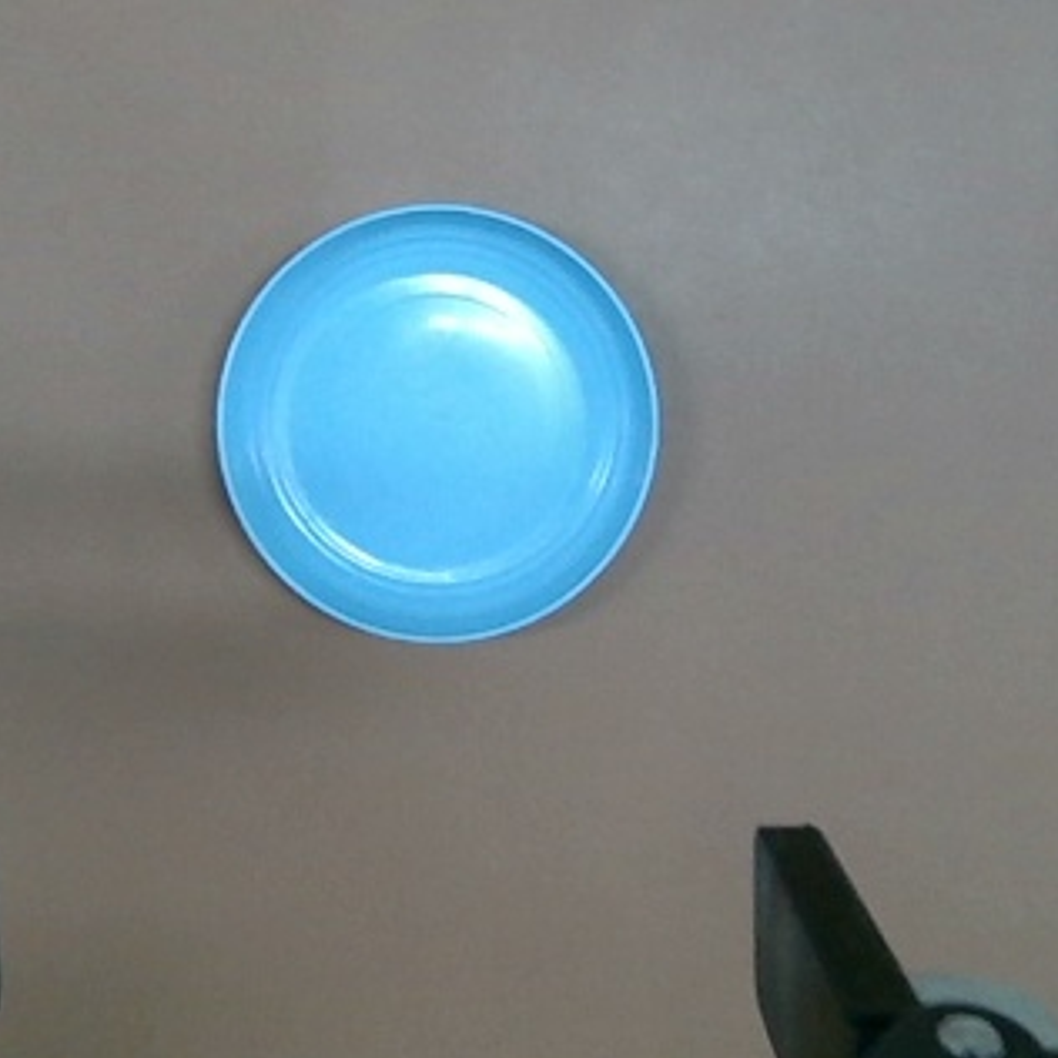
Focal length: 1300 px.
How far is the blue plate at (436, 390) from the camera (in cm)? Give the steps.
Physical size ~ 19.7 cm
Edges: (219, 425), (657, 425)
Apparent size = 657 - 219 = 438 px
Depth = focal length * physical size / apparent size = 1300 * 19.7 / 438 = 58.5 cm
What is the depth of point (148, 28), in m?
0.594
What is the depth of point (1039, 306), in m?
0.601
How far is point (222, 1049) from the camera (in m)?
0.621
